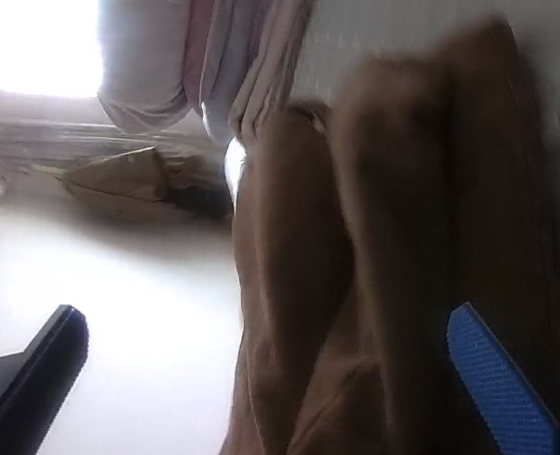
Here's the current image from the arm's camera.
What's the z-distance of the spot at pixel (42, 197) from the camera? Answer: 257.8 cm
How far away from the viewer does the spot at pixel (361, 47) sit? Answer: 44.7 cm
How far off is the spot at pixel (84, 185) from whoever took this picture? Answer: 243.5 cm
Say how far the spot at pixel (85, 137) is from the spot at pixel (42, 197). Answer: 49.9 cm
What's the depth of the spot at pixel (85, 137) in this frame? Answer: 254.2 cm
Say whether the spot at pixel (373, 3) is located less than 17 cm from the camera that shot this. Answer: No
